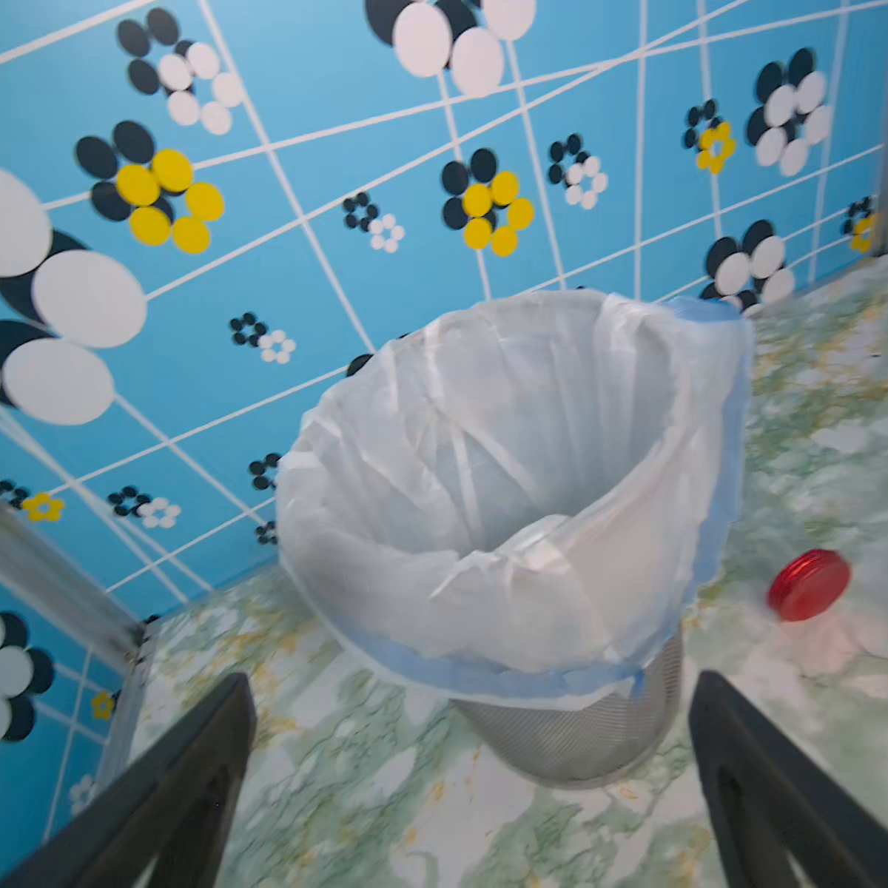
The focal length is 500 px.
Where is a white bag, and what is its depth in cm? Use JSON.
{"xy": [504, 553], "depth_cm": 20.2}
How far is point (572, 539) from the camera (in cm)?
20.0
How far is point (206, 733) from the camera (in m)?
0.080
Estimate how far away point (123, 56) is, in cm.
42.9
